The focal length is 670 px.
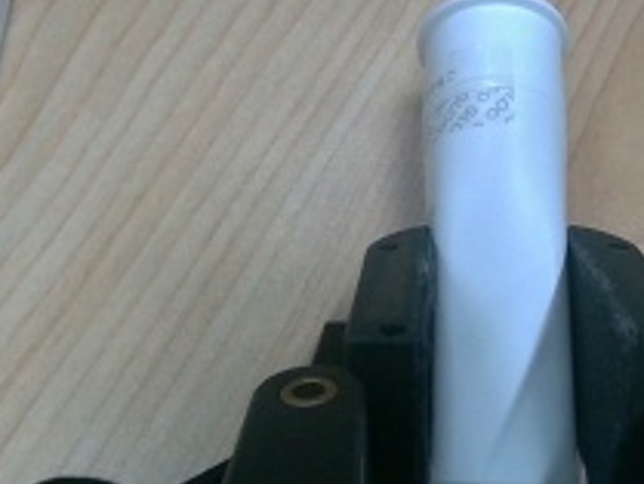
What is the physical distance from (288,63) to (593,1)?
66 mm

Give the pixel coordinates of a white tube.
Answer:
(497, 278)

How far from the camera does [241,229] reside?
0.412ft

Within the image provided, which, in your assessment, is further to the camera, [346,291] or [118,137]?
[118,137]

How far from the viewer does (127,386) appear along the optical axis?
0.12 m

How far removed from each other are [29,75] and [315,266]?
0.251 ft

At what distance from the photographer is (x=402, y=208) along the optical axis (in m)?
0.12

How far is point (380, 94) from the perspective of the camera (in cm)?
13.4

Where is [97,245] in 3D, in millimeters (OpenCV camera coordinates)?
(-40, 1, 129)

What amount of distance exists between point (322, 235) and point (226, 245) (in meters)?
0.02

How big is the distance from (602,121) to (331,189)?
0.05 m

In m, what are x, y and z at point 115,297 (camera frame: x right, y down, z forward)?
(-0.035, 0.010, 0.124)

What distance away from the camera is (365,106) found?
13.3 centimetres

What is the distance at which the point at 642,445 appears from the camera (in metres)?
0.07

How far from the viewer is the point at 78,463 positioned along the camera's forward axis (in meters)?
0.11

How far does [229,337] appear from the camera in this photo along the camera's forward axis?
11.7cm

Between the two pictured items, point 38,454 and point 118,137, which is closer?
point 38,454
